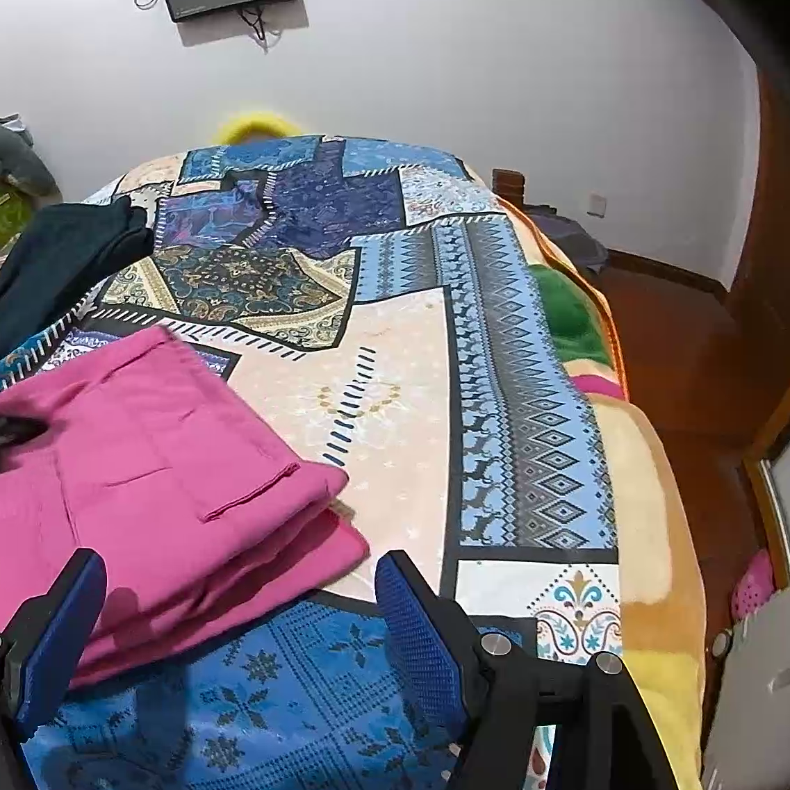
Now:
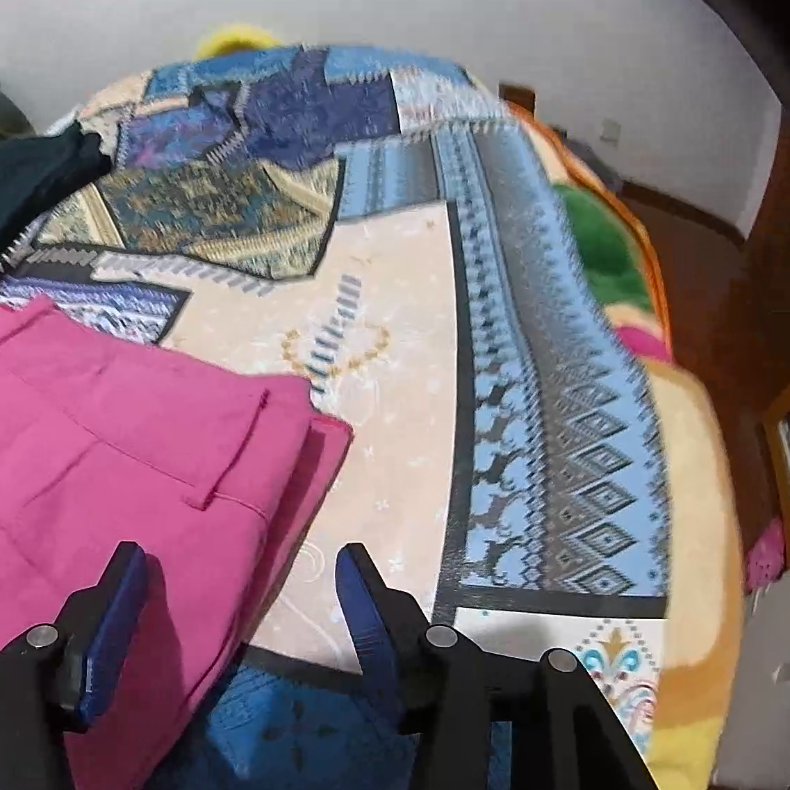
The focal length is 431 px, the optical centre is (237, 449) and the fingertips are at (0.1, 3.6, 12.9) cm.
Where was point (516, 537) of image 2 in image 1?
[496, 512]
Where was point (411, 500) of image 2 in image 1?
[421, 492]
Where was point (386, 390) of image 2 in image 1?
[399, 424]
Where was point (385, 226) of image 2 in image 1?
[394, 307]
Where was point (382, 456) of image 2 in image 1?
[398, 466]
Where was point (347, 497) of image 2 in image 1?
[375, 493]
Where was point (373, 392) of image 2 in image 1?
[390, 427]
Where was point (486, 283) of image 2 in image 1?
[473, 350]
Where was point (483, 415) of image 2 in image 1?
[469, 437]
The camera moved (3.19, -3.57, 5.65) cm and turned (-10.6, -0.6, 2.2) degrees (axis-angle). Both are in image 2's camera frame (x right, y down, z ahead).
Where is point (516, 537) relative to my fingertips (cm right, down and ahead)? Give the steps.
In image 1: (496, 512)
Lens distortion: large, but it mostly cancels out here
Without the rotation = (496, 512) rotated by (10.6, 0.6, -2.2) degrees = (501, 422)
Disparity in y = 422 - 537 = -115 px
Pixels from centre = 422 - 449 = -27 px
Depth = (focal length * move down - pixels from centre * move ahead) / disparity = (431 * (-3.57) - (-27) * 5.65) / (-115) = (-1538.67 - (-152.55)) / (-115) = -1386.12 / (-115) = 12.1 cm
Right of the camera ~ 9.4 cm
Down from the camera ~ 3.0 cm
From the fingertips = (right, down, depth) - fingertips = (9.4, 3.0, 12.1) - (0.1, 3.6, 12.9) = (9.3, -0.6, -0.8) cm
Between the fingers? no
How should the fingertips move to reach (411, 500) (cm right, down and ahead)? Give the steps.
In image 1: (421, 492)
Lens distortion: small
Without the rotation = (421, 492) rotated by (10.6, 0.6, -2.2) degrees = (426, 405)
Disparity in y = 405 - 500 = -95 px
Pixels from centre = 405 - 449 = -44 px
Depth = (focal length * move down - pixels from centre * move ahead) / disparity = (431 * (-3.57) - (-44) * 5.65) / (-95) = (-1538.67 - (-248.6)) / (-95) = -1290.07 / (-95) = 13.6 cm
Right of the camera ~ 5.9 cm
Down from the camera ~ 1.7 cm
From the fingertips = (right, down, depth) - fingertips = (5.9, 1.7, 13.6) - (0.1, 3.6, 12.9) = (5.8, -1.9, 0.7) cm
Between the fingers? no
